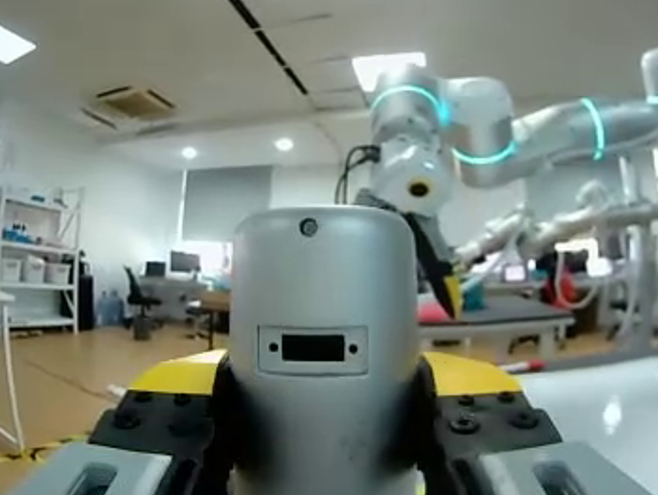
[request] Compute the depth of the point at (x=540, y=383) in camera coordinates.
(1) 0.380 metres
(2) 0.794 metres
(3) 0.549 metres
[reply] 3
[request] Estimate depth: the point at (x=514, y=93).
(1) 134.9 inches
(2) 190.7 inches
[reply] 1
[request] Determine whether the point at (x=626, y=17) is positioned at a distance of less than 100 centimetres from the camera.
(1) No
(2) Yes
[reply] 1
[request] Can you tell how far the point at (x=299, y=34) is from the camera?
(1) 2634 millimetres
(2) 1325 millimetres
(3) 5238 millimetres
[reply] 1
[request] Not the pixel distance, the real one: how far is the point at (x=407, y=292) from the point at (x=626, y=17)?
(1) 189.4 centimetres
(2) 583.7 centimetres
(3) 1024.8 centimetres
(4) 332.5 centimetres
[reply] 4
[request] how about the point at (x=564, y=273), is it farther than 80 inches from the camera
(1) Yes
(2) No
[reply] 1
